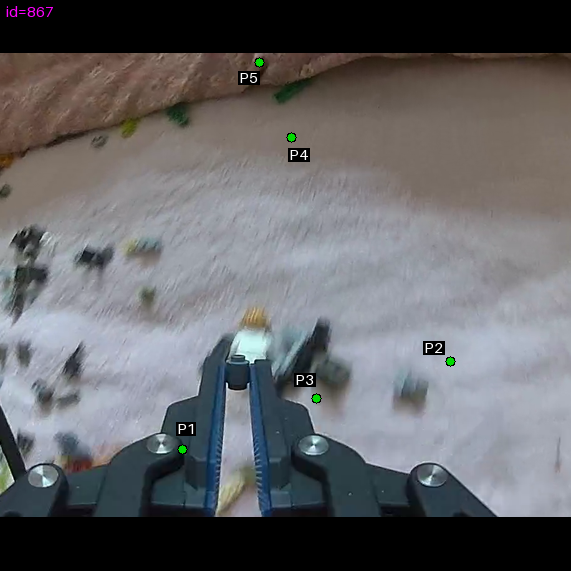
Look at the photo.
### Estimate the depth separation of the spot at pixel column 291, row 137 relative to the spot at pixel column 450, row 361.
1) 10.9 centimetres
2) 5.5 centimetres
2) 5.5 centimetres

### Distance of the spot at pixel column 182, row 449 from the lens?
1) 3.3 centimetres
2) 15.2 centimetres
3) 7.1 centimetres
3) 7.1 centimetres

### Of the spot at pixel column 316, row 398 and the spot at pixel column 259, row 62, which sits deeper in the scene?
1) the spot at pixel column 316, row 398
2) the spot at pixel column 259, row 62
2) the spot at pixel column 259, row 62

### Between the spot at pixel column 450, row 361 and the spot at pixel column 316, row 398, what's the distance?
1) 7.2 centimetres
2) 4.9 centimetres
1) 7.2 centimetres

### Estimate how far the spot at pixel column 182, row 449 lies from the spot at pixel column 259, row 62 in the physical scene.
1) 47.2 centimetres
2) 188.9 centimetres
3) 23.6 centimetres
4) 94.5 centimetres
3) 23.6 centimetres

